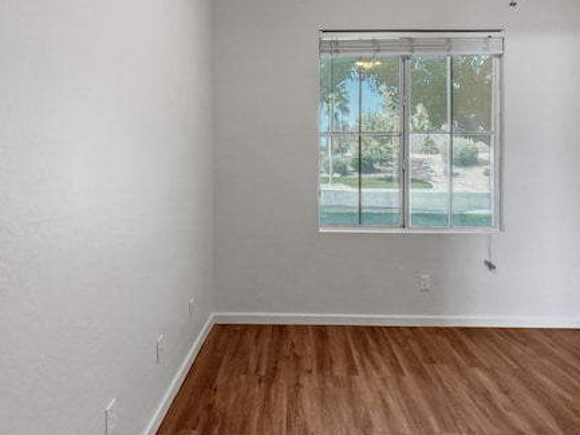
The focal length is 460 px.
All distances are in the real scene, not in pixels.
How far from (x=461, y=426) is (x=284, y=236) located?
190 centimetres

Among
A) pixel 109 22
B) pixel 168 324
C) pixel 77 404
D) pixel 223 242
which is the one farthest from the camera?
pixel 223 242

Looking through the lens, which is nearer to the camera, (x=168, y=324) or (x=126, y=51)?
(x=126, y=51)

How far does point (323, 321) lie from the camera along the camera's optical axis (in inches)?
149

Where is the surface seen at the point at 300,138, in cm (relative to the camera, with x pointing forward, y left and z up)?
(372, -8, 64)

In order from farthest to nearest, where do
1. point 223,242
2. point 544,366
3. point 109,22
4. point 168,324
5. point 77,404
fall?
point 223,242
point 544,366
point 168,324
point 109,22
point 77,404

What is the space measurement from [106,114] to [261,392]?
5.69 ft

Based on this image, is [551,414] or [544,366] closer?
[551,414]

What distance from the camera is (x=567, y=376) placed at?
2.94 meters

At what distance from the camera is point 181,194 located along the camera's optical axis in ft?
8.77

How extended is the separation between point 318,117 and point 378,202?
2.87 ft

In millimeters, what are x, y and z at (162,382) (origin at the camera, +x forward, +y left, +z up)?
(2258, 643, -830)

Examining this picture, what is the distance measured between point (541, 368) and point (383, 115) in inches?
84.2

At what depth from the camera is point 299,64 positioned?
3.69 meters

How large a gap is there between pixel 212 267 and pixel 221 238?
0.24 m

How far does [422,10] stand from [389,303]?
236cm

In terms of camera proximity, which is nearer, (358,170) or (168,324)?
(168,324)

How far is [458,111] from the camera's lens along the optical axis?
12.7 feet

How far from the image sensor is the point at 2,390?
0.96 metres

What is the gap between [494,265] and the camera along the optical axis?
150 inches

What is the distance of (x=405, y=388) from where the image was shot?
267 cm

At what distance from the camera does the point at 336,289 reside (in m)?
3.79

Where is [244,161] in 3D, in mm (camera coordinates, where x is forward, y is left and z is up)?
(3712, 378, 459)
